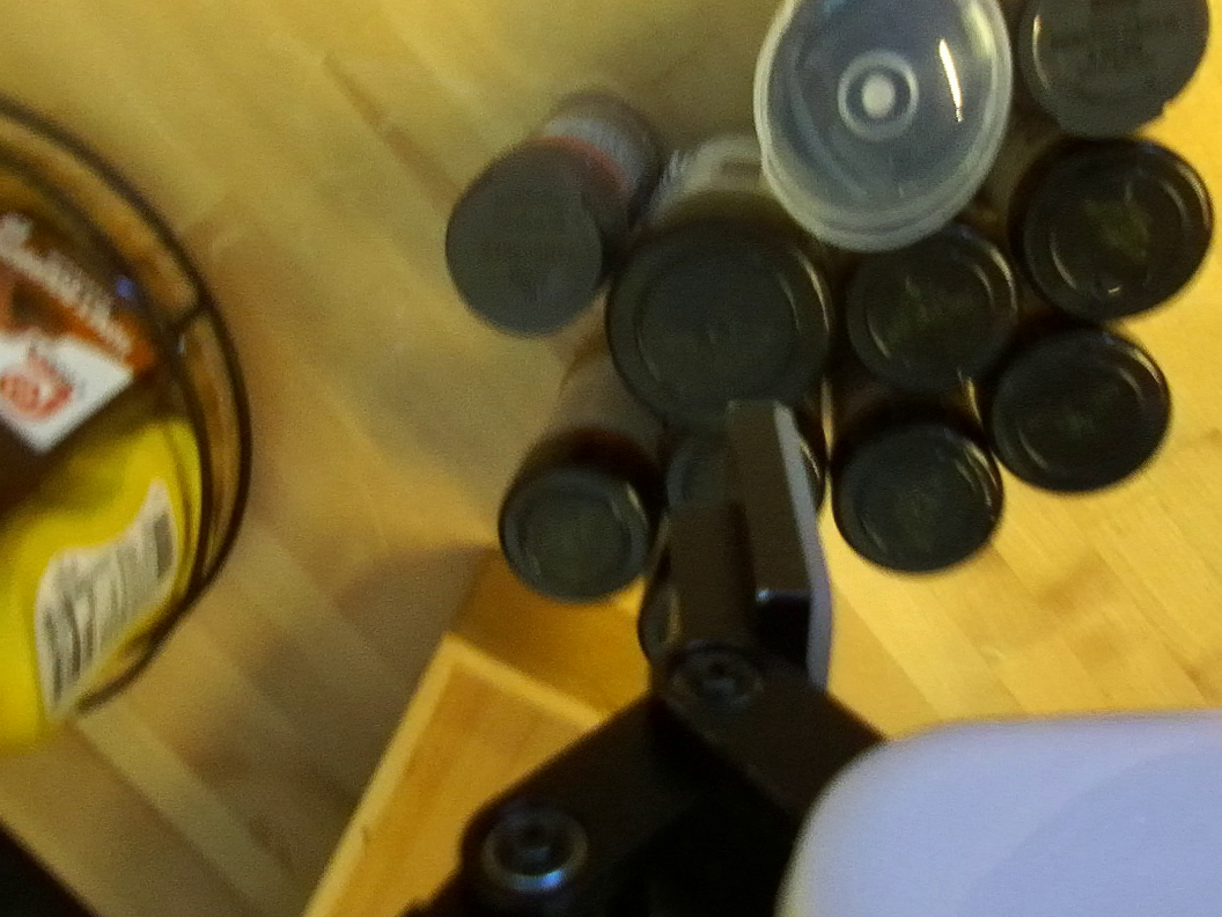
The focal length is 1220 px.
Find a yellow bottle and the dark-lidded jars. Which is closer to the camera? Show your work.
Yellow bottle: at (7, 625), depth ≈ 33.6 cm
Dark-lidded jars: at (719, 320), depth ≈ 28.6 cm
Depths: 28.6 < 33.6
Closer: dark-lidded jars
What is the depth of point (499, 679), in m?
0.41
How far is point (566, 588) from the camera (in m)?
0.34
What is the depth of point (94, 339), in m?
0.38
